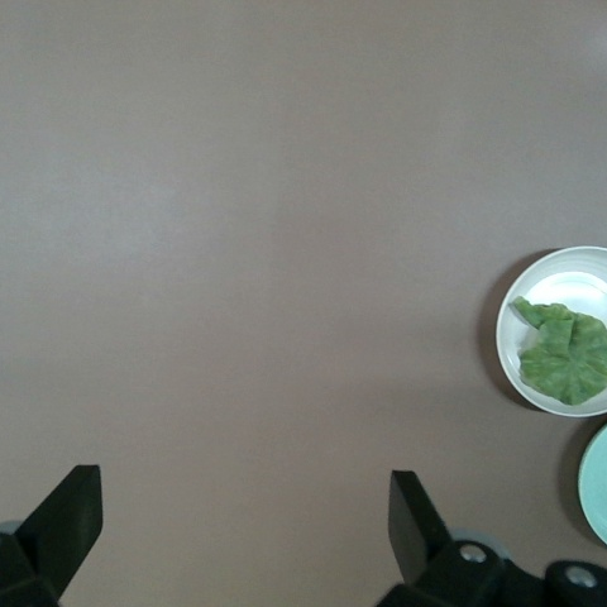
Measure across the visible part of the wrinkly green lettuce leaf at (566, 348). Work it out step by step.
True size ≈ 11.8 cm
Opposite edges: (561, 305), (573, 404)
Size in pixels = √((573 − 561)² + (404 − 305)²) = 100 px
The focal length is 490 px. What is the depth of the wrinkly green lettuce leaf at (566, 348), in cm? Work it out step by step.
Depth = focal length × true size ÷ size in pixels = 490 × 11.8 ÷ 100 = 57.8 cm
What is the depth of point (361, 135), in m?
0.57
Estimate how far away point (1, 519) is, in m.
0.61
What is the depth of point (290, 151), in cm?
56.8
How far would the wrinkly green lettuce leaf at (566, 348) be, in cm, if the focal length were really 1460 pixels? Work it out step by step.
Depth = focal length × true size ÷ size in pixels = 1460 × 11.8 ÷ 100 = 172.3 cm
